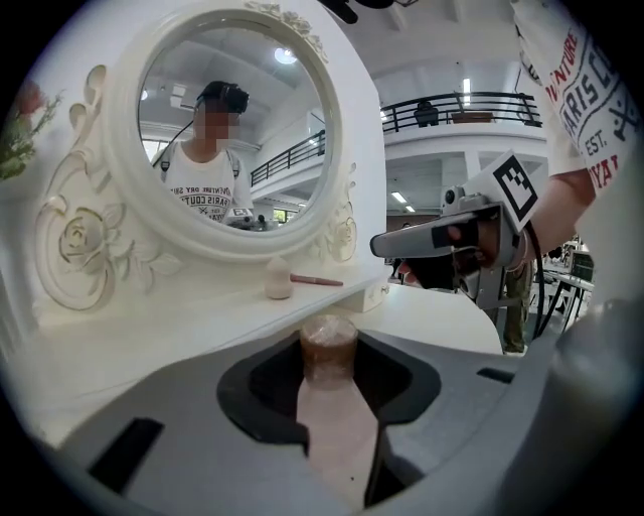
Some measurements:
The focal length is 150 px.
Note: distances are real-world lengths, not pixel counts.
<question>What's the distance between pixel (332, 300) and pixel (184, 308)? Round it. Tell me briefly.</question>
<answer>Best guess: 21 centimeters.</answer>
<question>Estimate the camera's range to the small container near (330, 351). Round it. Answer in a sentence.</question>
<answer>The camera is 8 centimeters from the small container near (330, 351).</answer>
<question>So which is further, pixel (226, 341) or pixel (367, 168)? Tell me briefly.</question>
<answer>Pixel (367, 168).</answer>
<question>Pixel (202, 298) or pixel (184, 308), which one's closer? Answer in a sentence.</question>
<answer>It looks like pixel (184, 308) is nearer.</answer>
<question>I'd like the distance from the camera to pixel (332, 300). Round it. Tell me briefly.</question>
<answer>Looks like 23 centimeters.</answer>
<question>Give the depth of pixel (376, 206) relative to the camera. Round it. Answer in a sentence.</question>
<answer>I'd estimate 70 centimeters.</answer>
